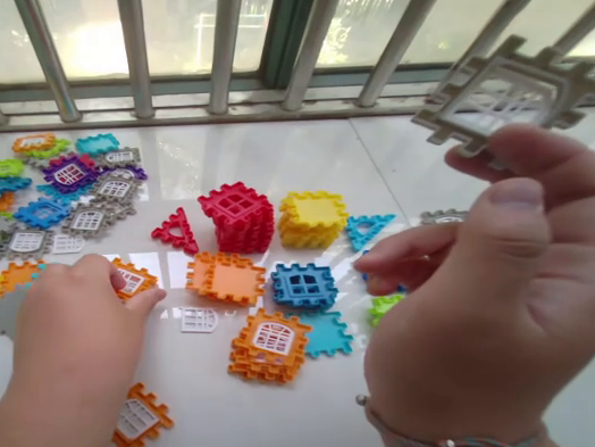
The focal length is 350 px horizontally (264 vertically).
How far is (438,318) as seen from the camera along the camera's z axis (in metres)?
0.142

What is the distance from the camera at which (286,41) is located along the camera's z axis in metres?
0.523

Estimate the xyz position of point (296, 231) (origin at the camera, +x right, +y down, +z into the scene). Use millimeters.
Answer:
(-2, 11, 367)

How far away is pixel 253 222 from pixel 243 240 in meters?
0.029

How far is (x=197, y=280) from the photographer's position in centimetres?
30.0

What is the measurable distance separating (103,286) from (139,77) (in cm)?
37.3

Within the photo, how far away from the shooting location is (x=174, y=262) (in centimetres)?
33.3

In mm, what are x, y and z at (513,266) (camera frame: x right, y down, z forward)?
(65, 20, 140)

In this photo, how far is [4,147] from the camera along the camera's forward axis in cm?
40.6

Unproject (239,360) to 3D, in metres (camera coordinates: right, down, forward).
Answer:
(-0.041, 0.141, 0.262)

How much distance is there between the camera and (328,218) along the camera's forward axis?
36.2 cm

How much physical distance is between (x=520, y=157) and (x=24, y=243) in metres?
0.372

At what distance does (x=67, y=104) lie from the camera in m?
0.427

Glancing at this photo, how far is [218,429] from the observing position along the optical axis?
0.236 meters

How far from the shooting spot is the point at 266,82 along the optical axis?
22.30 inches
